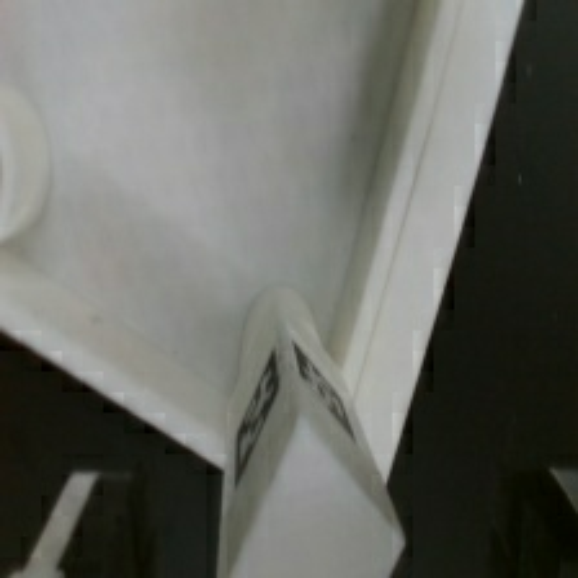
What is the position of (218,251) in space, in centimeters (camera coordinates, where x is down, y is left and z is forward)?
(-0.8, 3.2, 17.1)

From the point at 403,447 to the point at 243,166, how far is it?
105 millimetres

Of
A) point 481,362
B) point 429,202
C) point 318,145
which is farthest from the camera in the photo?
point 481,362

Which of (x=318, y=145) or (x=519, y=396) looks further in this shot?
(x=519, y=396)

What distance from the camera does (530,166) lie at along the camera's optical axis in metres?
0.183

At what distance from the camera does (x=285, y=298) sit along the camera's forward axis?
0.536ft

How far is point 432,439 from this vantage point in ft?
0.637

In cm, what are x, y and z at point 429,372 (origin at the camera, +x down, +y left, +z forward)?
(2.3, -6.3, 19.0)

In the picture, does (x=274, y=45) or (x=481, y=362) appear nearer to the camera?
(x=274, y=45)

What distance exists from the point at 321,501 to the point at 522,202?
0.143 meters

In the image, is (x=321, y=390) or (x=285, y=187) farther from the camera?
(x=285, y=187)

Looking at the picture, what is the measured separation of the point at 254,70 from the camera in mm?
164

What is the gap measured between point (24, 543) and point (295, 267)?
0.448 feet

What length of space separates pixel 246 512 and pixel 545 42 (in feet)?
0.557

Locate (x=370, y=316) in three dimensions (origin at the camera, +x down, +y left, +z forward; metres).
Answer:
(0.007, -0.029, 0.154)

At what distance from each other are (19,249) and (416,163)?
0.508ft

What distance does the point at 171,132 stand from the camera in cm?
16.3

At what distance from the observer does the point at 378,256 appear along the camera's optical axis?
152mm

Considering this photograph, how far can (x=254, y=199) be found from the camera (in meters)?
0.170

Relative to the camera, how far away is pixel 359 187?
17.4 cm

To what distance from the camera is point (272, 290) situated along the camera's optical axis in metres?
0.171

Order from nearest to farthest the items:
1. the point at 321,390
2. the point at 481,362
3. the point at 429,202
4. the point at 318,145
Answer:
the point at 321,390, the point at 429,202, the point at 318,145, the point at 481,362

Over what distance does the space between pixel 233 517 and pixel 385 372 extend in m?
0.075
